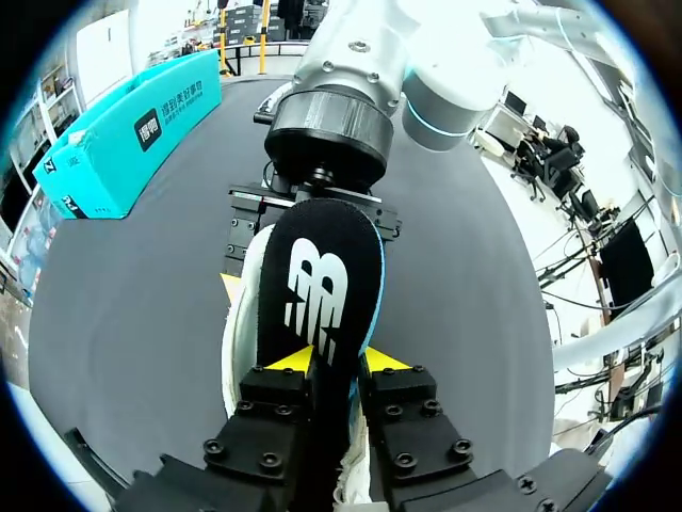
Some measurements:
How far away does the point at x=217, y=253 sit from the point where this was shot? 22.0 centimetres
distance the point at x=250, y=405 and the point at x=179, y=161 39.1 centimetres
Is the point at x=183, y=224 or is the point at x=292, y=90 the farther one from the camera? The point at x=183, y=224
The point at x=179, y=161 and the point at x=250, y=405: which one is nearer to the camera? The point at x=250, y=405
Measure the straight-line distance from the point at x=217, y=253 to the point at x=450, y=84. 29.9 centimetres
